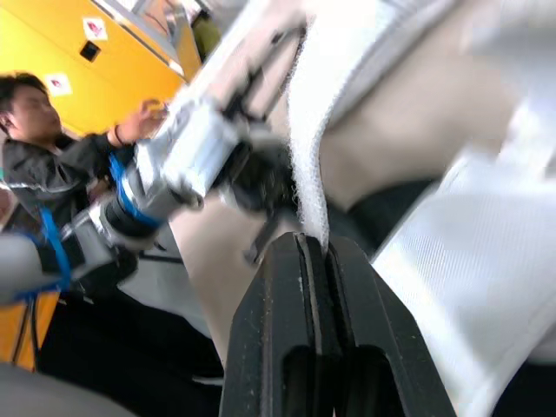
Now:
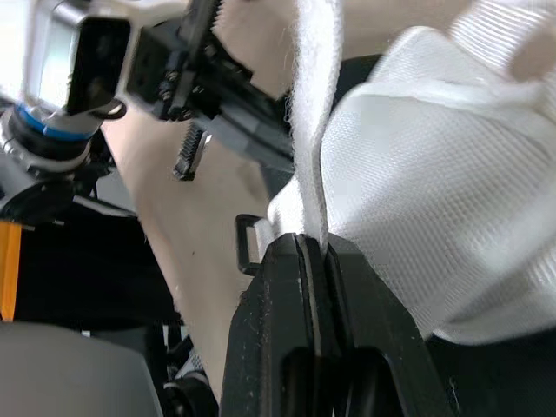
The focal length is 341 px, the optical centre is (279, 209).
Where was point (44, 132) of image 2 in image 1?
[134, 215]
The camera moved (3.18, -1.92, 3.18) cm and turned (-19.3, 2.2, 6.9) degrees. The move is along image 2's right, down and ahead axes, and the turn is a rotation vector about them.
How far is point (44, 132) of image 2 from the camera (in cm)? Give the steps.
In image 1: (134, 215)
Lens distortion: small
Corrected for the turn = (134, 215) rotated by (19.3, -2.2, -6.9) degrees = (106, 116)
Parallax in x = 106 − 44 = 62 px
Pixels from centre = 106 − 279 = -173 px
Depth = (focal length × move right − pixels from centre × move ahead) / parallax = (341 × 3.18 − (-173) × 3.18) / 62 = (1084.38 − (-550.14)) / 62 = 1634.52 / 62 = 26.4 cm
